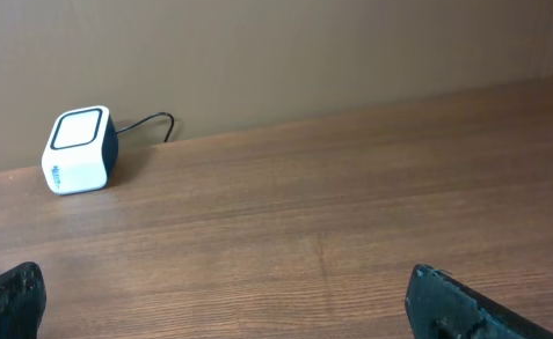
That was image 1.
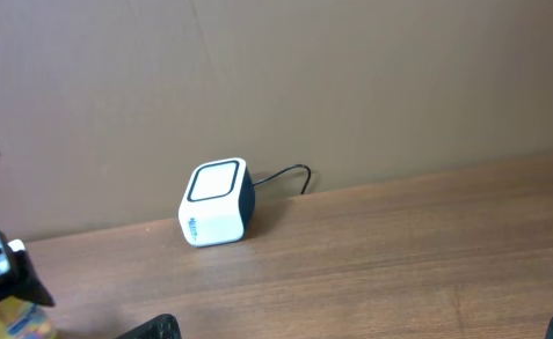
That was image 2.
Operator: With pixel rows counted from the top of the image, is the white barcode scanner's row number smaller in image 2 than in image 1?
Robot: no
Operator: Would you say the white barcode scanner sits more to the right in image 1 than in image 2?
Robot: no
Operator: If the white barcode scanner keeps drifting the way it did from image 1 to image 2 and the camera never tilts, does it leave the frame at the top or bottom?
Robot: bottom
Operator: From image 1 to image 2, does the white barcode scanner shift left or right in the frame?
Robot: right
